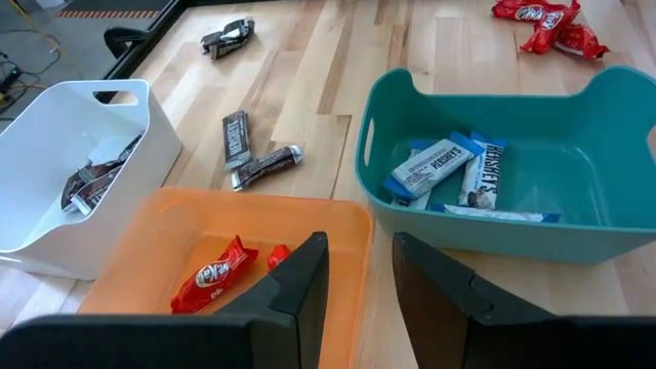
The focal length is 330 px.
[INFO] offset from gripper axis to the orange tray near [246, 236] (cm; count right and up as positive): [-8.3, -8.0]
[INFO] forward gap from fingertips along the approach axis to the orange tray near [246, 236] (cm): 15.5
